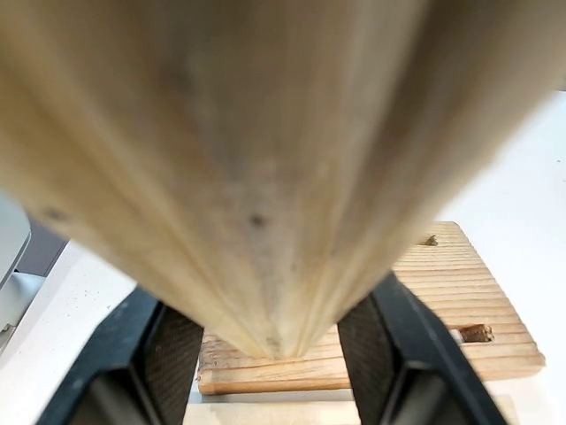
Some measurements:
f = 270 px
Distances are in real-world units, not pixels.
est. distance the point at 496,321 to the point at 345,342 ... 15.5 cm.
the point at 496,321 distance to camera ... 17.4 cm.
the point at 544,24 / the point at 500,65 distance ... 0.7 cm.
